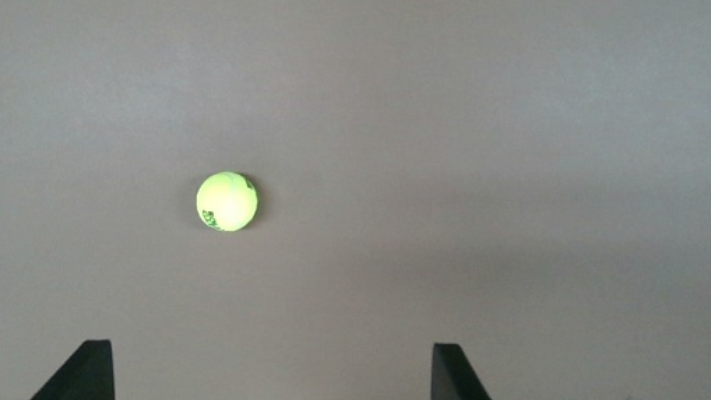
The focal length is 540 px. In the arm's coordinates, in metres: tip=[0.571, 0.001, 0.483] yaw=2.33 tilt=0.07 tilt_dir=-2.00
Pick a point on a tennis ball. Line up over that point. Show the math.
Tennis ball: at (225, 197)
Spot straight below the gripper: (309, 211)
Gap right in the image ≈ -0.090 m
Gap up in the image ≈ 0.023 m
Image right, in the arm's axes = (cos(yaw), sin(yaw)) = (cos(2.33), sin(2.33)) = (-0.688, 0.725)
Image up, in the arm's axes = (-sin(yaw), cos(yaw)) = (-0.725, -0.688)
Move = gap right * image right + gap up * image up = -0.090 * (-0.688, 0.725) + 0.023 * (-0.725, -0.688) = (0.045, -0.081) m
New position = tip + move = (0.571, 0.001) + (0.045, -0.081) = (0.616, -0.080) m
Distance to move = sqrt(0.045^2 + (-0.081)^2) = 0.093 m
Already lined up (within 0.02 m)? 0.093 >= 0.02, so no
